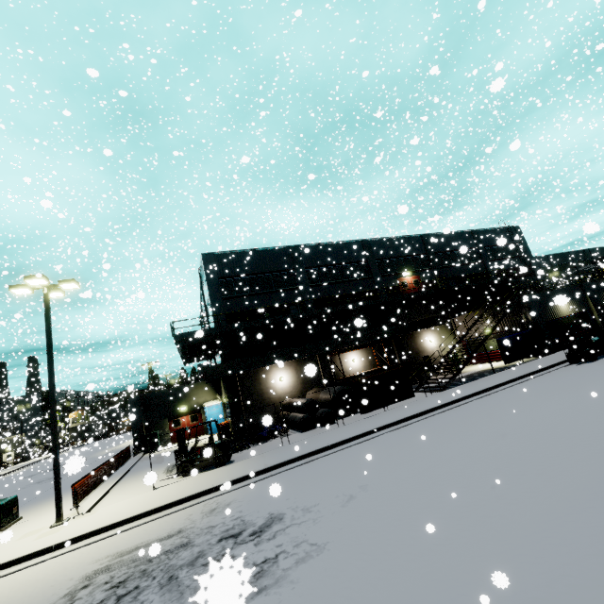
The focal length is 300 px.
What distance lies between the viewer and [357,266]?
30.7 metres

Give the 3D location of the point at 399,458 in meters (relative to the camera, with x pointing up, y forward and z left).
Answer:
(-5.35, 10.35, -3.35)

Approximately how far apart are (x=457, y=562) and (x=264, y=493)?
6.90 m

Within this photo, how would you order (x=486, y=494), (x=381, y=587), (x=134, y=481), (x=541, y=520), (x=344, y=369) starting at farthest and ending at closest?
(x=344, y=369)
(x=134, y=481)
(x=486, y=494)
(x=541, y=520)
(x=381, y=587)

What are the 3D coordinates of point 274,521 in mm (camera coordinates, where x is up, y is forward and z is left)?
(-5858, 8062, 743)

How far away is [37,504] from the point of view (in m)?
16.3

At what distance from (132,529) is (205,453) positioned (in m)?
8.12

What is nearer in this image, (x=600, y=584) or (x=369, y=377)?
(x=600, y=584)

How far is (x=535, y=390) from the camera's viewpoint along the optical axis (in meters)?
14.9

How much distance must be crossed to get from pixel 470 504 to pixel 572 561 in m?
2.20

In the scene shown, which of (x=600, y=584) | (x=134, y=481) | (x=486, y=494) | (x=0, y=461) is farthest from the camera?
(x=0, y=461)

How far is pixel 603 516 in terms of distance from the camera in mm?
5180

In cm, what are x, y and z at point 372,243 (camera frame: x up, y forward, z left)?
(615, 3200, -745)

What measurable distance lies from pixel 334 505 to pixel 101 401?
89.0m

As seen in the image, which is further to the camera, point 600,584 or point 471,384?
point 471,384

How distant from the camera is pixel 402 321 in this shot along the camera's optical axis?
99.6 feet

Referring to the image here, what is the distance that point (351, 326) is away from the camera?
1118 inches

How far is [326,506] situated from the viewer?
8.16 meters

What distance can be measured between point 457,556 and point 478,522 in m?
1.12

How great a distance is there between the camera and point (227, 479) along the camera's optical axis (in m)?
11.8

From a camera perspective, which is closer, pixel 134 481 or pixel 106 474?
pixel 134 481

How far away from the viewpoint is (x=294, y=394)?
981 inches

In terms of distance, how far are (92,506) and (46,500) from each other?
20.5 feet
